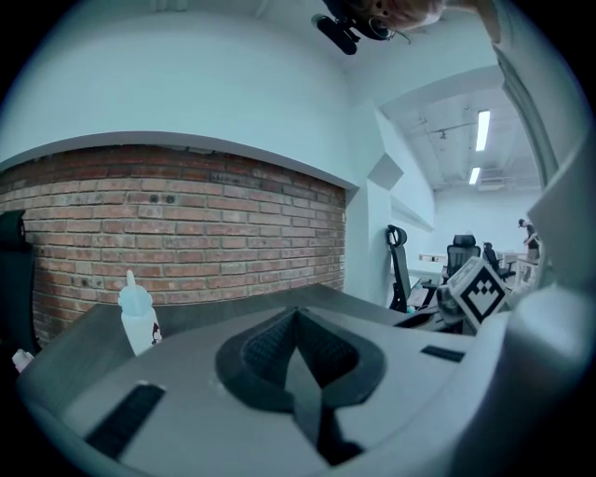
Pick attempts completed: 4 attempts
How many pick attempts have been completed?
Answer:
4 attempts
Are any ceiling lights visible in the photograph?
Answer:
Yes, ceiling lights are visible.
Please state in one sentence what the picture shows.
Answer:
The picture shows a wide-angle indoor view of a dark gripper-like device and a white container in front of a brick wall, with an office area to the right.
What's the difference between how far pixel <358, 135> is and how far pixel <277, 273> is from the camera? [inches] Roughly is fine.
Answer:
roughly 6 inches
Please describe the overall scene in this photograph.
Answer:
The photograph is a wide-angle view of an indoor room, with a dark gripper-like device on a grey surface in the foreground. A white container with a pale blue upper part stands on a dark table before a red brick wall. To the right, an opening reveals an office area with black chairs and ceiling lights, and a black-and-white patterned marker is visible nearer the camera.
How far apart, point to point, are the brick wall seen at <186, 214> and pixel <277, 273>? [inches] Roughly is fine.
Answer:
roughly 20 inches
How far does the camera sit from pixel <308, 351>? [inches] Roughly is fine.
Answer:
roughly 3 inches
